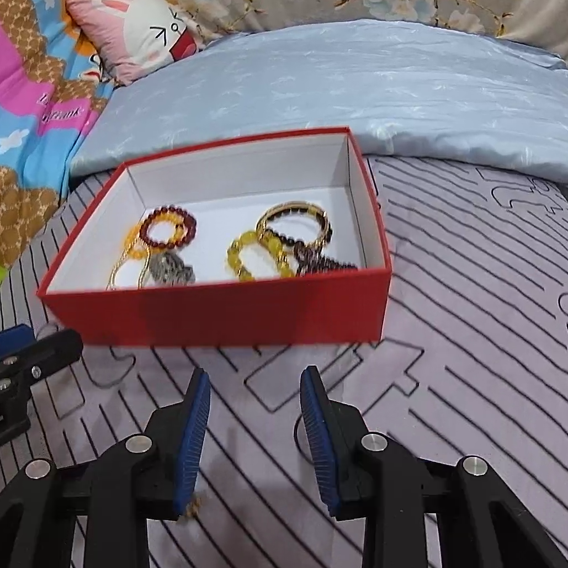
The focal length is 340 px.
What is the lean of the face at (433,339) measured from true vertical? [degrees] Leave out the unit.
90
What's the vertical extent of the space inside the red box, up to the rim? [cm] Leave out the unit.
6.2
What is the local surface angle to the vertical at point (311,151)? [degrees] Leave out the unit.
5
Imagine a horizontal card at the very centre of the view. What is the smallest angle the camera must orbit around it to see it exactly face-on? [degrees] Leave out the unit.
41
